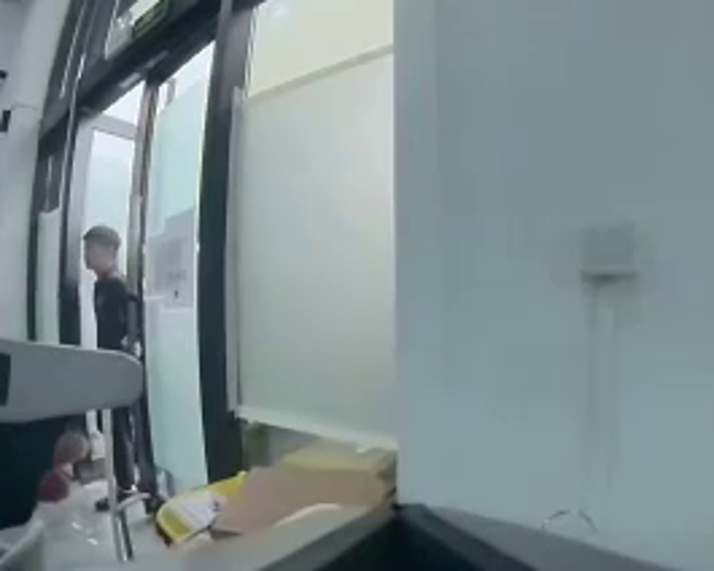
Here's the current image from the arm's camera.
Operator: Determine whether pixel (114, 9) or pixel (550, 4) is closer to the camera.
Robot: Pixel (550, 4) is the nearer one.
Operator: What depth would a depth sensor at the camera report for pixel (418, 413)?
Robot: 0.71 m.
Operator: Which of these two is further from the camera: pixel (246, 259), pixel (634, 179)?
Robot: I think pixel (246, 259).
Operator: Need to know the nearer one: pixel (260, 394) or pixel (84, 165).
Robot: Pixel (260, 394) sits closer.
